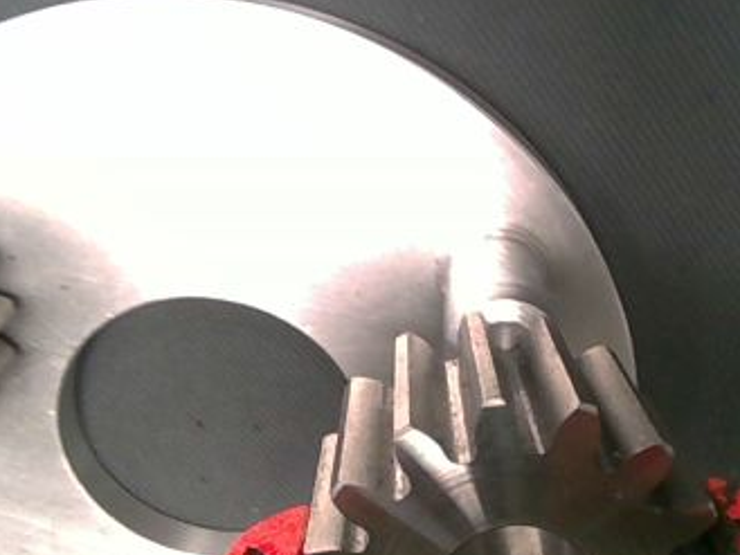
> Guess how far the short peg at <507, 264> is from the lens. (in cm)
11.4 centimeters
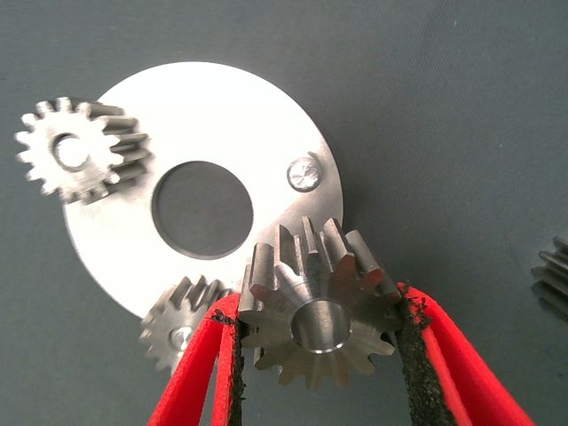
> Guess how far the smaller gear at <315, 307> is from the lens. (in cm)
8.9 centimeters
